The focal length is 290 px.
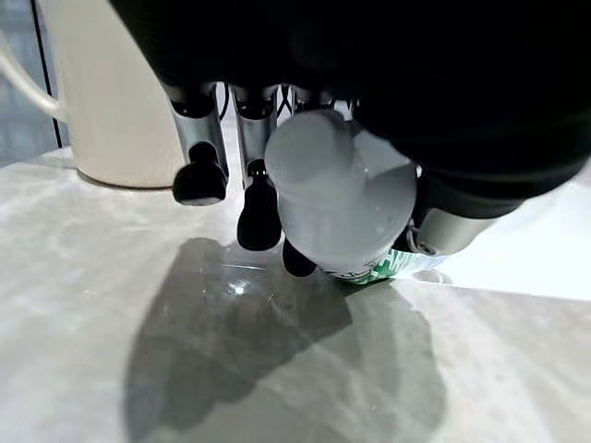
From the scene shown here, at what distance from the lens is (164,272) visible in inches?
4.88

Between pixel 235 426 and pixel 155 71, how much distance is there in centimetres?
9.5

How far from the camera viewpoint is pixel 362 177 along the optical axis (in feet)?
0.28

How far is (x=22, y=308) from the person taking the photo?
0.10 meters

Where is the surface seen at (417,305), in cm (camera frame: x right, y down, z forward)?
(5.2, 3.0, 12.8)

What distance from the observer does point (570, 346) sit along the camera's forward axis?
120 millimetres

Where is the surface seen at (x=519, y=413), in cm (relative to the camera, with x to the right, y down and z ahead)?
(7.1, 5.7, 9.3)

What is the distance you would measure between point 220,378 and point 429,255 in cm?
8.8

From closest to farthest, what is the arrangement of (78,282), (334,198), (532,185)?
(532,185), (334,198), (78,282)

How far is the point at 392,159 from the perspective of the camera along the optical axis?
8.5 cm

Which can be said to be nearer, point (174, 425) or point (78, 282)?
point (174, 425)

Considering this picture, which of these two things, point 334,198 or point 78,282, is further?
point 78,282

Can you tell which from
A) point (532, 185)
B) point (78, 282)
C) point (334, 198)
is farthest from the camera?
point (78, 282)

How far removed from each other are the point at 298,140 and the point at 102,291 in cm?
9.3

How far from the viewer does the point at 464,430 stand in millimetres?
86

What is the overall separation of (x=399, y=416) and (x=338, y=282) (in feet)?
0.19

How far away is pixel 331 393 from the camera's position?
0.09m

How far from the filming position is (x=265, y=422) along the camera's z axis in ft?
0.27

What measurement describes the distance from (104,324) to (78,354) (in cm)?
1.2

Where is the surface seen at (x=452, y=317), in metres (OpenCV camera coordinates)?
(0.065, 0.034, 0.125)

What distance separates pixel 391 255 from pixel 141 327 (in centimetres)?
10.0

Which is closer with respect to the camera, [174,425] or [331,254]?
[174,425]

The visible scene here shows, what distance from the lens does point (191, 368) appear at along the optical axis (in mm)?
90
